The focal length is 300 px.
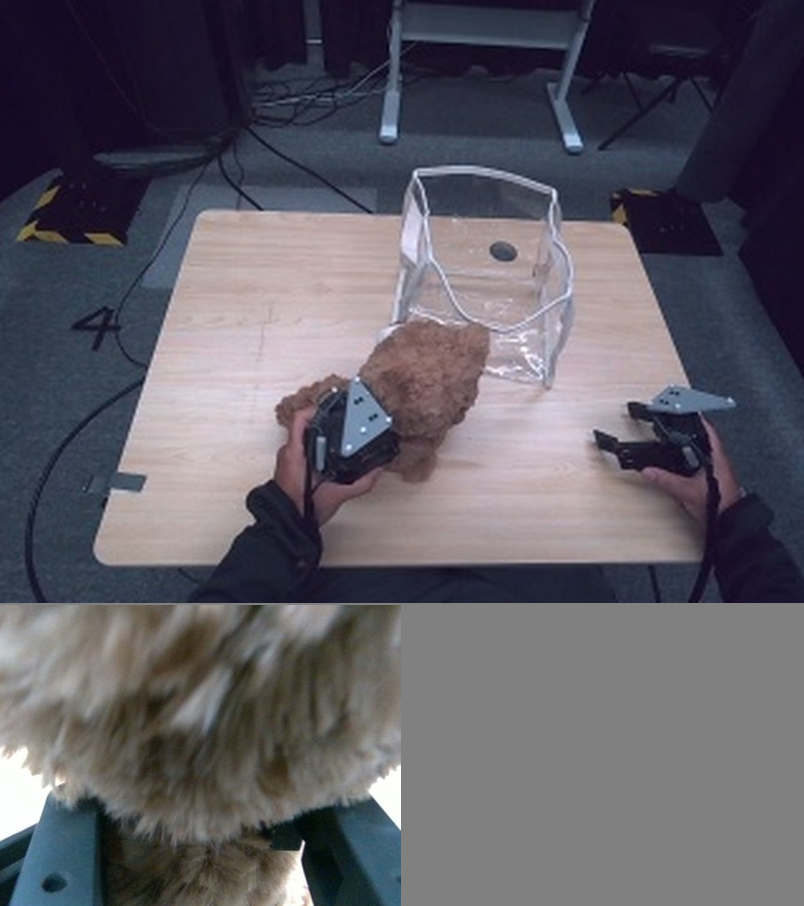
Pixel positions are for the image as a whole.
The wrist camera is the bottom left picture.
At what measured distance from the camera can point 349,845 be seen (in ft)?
0.203

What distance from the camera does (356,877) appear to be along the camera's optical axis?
2.29 inches

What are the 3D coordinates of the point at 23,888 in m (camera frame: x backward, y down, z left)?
(-0.048, 0.023, 0.030)

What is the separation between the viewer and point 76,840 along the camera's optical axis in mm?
59

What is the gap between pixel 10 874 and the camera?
0.202ft

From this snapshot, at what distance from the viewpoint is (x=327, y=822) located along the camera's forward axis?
0.071m

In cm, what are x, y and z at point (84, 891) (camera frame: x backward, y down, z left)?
(-4.9, 2.3, 2.0)

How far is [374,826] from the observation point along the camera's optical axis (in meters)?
0.067

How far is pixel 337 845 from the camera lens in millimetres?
66

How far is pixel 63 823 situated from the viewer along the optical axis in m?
0.062
